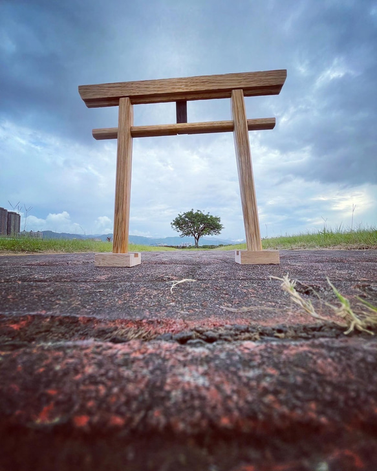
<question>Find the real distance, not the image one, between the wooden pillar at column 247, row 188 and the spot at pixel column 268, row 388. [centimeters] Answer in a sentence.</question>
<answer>It's about 22.6 cm.</answer>
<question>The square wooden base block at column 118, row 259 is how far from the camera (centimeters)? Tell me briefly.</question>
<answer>Roughly 27.9 cm from the viewpoint.</answer>
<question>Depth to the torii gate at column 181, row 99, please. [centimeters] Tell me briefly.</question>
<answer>Around 31.6 cm.</answer>
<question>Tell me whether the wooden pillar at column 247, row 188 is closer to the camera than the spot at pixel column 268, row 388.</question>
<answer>nope</answer>
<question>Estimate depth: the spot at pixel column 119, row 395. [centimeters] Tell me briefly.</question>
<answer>8.7 cm, roughly.</answer>
